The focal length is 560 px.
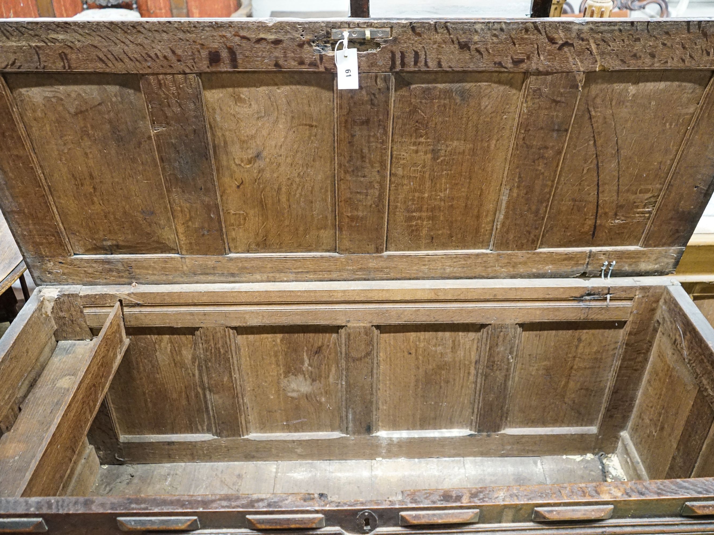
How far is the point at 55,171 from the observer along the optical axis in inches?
58.1

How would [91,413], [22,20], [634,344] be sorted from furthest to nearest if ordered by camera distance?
[634,344] → [91,413] → [22,20]

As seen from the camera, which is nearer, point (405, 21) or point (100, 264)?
point (405, 21)

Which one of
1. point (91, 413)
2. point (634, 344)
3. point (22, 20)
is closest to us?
point (22, 20)

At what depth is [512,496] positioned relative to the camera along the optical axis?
1.15 metres

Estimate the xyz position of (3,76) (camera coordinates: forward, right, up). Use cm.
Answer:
(131, -82, 44)

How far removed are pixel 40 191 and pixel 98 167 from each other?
176 millimetres

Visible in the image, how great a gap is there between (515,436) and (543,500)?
92 cm

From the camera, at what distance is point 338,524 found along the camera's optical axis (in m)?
1.16

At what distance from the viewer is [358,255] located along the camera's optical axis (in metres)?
1.67

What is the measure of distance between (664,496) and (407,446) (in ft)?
3.40

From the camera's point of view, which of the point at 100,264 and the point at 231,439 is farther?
the point at 231,439

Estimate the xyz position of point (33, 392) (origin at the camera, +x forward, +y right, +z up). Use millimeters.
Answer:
(1605, -914, -355)

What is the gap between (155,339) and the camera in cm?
181

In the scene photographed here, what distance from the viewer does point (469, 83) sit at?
136 centimetres

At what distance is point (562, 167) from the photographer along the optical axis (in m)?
1.51

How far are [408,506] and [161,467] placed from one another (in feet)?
4.09

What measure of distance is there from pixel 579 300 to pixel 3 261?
2.01 metres

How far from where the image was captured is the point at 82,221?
1.58m

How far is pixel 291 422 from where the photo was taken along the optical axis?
201 cm

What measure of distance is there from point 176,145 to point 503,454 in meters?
1.56

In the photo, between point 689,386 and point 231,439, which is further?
point 231,439

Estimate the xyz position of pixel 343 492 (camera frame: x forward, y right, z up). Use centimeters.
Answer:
(199, -5, -80)
